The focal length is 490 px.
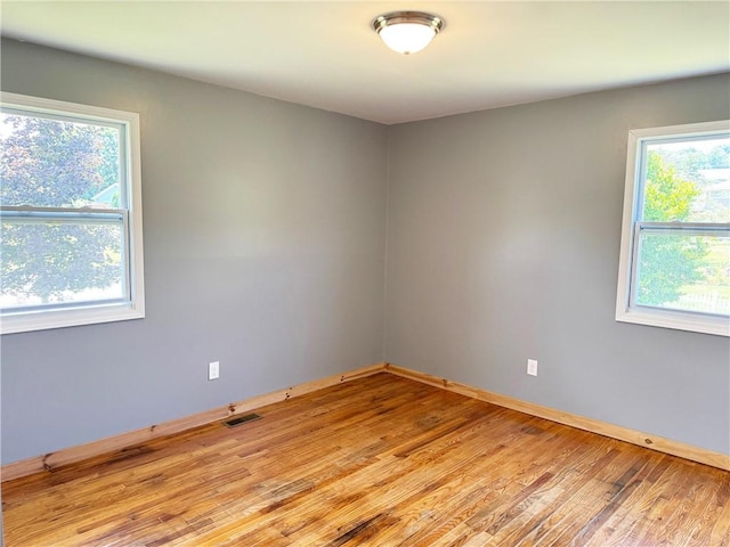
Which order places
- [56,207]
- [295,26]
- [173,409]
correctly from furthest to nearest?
[173,409], [56,207], [295,26]

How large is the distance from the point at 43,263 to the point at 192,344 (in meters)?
1.04

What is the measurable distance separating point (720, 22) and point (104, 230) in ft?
10.9

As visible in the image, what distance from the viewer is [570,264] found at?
3.53 meters

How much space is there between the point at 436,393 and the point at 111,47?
11.0 ft

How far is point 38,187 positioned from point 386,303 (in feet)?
9.68

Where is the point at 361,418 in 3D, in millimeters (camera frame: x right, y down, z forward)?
(-29, 1073, 3643)

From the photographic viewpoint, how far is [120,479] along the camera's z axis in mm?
2713

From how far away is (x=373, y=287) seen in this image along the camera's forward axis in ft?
15.2

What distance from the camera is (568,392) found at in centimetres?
359

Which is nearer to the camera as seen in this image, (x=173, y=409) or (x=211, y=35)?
(x=211, y=35)

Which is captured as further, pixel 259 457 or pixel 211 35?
pixel 259 457

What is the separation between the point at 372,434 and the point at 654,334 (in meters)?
1.95

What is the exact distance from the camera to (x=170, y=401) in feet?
10.8

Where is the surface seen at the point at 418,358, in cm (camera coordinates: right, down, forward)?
(49, 78, 452)

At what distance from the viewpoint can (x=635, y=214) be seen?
3227 mm

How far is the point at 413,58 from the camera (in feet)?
8.91

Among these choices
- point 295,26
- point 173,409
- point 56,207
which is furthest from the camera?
point 173,409

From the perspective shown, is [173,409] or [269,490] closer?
[269,490]

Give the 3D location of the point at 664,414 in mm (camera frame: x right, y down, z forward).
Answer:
(1919, 903, 3164)

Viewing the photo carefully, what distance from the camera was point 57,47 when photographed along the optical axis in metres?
2.65

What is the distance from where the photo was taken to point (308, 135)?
13.0 ft

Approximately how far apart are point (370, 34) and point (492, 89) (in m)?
1.27
